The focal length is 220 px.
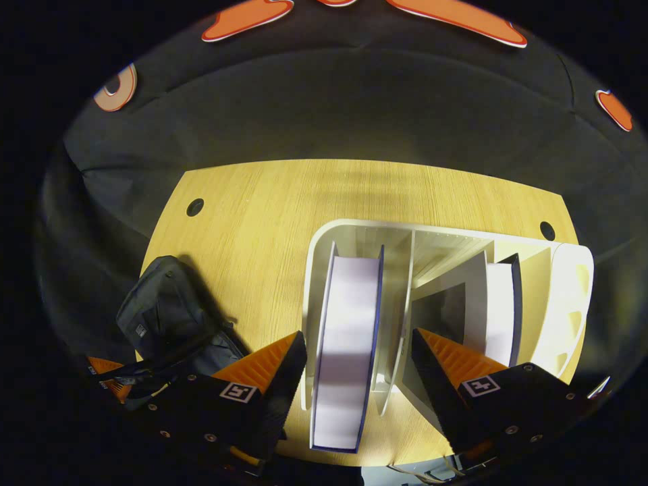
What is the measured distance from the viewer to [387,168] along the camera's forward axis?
0.423 m

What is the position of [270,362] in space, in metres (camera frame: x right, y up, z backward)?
(-0.033, -0.076, -0.104)

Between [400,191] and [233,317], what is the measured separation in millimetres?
427

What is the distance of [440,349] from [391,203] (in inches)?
13.33

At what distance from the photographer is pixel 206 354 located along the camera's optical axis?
0.297 metres

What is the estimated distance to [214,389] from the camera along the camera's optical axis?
6.4 cm

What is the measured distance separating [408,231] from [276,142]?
37.7 centimetres

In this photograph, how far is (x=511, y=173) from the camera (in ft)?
1.017

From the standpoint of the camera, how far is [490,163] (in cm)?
31.0

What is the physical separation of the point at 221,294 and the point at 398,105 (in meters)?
0.490

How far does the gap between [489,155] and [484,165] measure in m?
0.039

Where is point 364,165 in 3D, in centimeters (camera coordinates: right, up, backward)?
(8.5, 19.2, -44.0)

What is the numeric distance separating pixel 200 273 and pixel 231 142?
329 mm

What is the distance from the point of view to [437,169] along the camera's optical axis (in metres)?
0.397

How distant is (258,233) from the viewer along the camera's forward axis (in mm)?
427

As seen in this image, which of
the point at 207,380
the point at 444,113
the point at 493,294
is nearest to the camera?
the point at 207,380

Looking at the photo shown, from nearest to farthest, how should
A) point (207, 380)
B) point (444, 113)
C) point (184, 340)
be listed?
point (207, 380)
point (444, 113)
point (184, 340)

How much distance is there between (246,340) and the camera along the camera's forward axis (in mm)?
341

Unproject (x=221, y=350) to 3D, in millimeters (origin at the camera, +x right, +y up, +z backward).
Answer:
(-184, -206, -301)

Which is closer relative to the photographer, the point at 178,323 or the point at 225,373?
the point at 225,373

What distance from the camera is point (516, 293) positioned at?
0.089 meters

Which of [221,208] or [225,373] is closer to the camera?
[225,373]
